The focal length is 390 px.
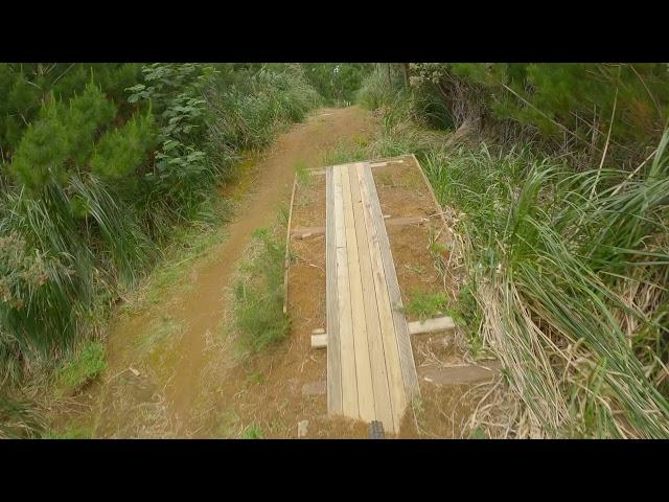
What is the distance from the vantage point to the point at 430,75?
5512mm

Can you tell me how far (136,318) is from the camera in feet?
11.9

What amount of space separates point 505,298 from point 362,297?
3.35ft

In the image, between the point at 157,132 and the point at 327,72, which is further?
the point at 327,72

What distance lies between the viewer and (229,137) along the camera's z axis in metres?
6.02

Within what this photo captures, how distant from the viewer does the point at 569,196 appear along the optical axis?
2.70 m

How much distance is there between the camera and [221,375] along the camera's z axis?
113 inches

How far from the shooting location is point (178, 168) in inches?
181

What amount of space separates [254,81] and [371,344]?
6.57 metres

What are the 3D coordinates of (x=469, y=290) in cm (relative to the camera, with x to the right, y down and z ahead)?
(94, 27, 271)

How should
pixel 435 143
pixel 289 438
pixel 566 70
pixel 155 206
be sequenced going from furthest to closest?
pixel 435 143 > pixel 155 206 > pixel 566 70 > pixel 289 438

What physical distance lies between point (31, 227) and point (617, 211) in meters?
4.48

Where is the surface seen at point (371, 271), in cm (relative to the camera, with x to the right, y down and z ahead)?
(30, 17, 319)

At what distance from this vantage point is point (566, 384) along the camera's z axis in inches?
81.7

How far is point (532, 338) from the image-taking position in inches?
88.1

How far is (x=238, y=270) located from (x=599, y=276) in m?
3.02

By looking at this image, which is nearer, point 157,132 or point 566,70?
point 566,70

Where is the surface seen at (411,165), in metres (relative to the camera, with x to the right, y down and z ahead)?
(0.94, -1.04, 4.76)

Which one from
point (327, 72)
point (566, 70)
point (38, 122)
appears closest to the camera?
point (566, 70)

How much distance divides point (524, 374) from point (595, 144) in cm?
212

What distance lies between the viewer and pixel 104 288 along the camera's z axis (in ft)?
12.3

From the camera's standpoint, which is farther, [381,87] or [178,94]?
[381,87]

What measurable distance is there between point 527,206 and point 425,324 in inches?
41.0
